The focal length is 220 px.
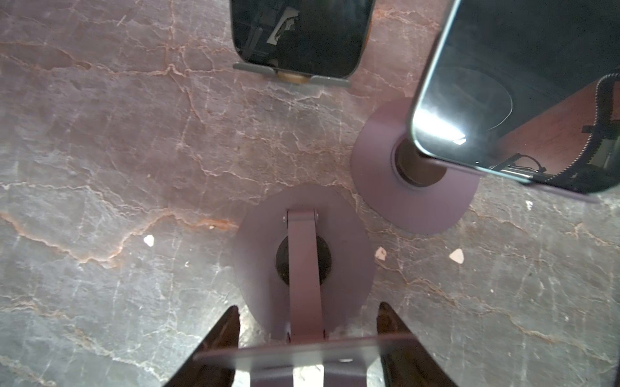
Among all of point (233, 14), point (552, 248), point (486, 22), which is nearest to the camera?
point (486, 22)

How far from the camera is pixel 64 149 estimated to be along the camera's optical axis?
14.2 cm

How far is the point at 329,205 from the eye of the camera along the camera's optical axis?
0.457ft

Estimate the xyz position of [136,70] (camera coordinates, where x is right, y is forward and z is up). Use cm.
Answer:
(-11.9, 15.1, 7.9)

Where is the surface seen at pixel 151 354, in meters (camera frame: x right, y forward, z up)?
(-0.090, 0.125, -0.087)

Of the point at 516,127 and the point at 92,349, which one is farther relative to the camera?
the point at 92,349

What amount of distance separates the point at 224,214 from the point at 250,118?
0.062m

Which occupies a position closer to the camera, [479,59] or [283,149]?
[479,59]

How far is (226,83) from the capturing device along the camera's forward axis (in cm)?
15.1

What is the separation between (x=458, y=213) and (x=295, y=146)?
4.46 inches

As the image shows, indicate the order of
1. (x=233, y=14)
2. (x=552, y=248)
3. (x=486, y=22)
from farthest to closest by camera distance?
(x=552, y=248) → (x=233, y=14) → (x=486, y=22)

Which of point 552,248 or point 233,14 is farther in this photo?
point 552,248

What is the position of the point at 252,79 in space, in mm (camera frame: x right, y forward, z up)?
(-38, 152, 74)

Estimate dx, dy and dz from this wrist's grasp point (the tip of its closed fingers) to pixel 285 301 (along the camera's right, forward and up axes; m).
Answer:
(-0.012, 0.034, -0.009)

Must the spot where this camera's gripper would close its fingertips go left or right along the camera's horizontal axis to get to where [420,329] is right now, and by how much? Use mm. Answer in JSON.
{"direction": "right", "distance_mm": 69}

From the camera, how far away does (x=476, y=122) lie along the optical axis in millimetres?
71

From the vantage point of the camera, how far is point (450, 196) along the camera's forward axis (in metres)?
0.142

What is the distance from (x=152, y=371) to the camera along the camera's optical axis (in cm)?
12.4

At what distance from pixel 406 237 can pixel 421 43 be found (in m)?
0.132

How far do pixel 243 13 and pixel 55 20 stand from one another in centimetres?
15.7

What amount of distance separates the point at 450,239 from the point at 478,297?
0.117ft

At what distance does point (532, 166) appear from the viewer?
0.072m

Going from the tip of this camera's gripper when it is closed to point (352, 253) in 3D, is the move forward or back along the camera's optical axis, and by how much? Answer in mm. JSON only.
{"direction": "forward", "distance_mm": 41}

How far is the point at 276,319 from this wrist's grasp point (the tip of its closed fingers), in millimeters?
42

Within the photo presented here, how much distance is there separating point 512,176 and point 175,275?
16.9cm

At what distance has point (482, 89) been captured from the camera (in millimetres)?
67

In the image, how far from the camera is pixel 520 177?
2.93 inches
